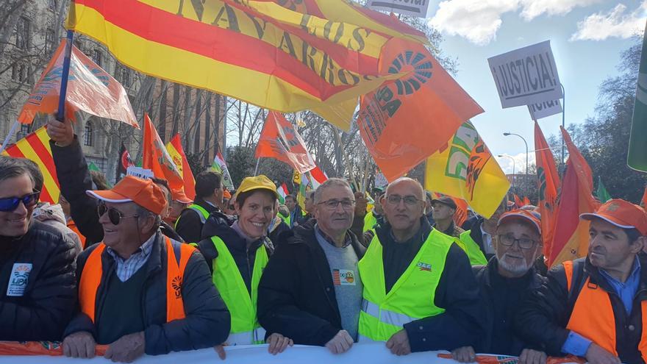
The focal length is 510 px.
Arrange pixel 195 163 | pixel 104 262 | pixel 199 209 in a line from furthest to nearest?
pixel 195 163, pixel 199 209, pixel 104 262

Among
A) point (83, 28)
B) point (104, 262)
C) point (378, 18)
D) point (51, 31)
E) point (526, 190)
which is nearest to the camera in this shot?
point (104, 262)

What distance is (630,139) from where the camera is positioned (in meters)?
2.97

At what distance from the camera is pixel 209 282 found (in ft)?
8.27

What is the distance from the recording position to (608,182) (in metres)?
33.2

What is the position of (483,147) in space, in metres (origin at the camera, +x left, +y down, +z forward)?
(-1.75, -0.38, 5.57)

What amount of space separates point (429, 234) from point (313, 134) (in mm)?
32636

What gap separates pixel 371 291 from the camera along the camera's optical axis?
9.39ft

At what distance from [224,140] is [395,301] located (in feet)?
83.1

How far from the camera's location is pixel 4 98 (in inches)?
696

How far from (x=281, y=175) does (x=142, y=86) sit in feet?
80.2

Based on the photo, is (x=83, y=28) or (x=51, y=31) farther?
(x=51, y=31)

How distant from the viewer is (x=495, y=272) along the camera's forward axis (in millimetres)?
3061

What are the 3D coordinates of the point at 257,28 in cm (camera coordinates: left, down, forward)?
(43, -101, 333)

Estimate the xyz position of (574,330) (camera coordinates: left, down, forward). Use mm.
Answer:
(-1347, 797, 2730)

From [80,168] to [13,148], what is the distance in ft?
11.1

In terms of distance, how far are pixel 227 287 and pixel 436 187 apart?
297cm

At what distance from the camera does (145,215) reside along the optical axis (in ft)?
8.34

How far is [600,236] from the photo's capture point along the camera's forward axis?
2.95 meters

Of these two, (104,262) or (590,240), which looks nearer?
(104,262)

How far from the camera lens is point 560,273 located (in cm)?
290

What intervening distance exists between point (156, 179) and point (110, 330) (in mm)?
2075

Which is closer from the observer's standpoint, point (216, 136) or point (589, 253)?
point (589, 253)
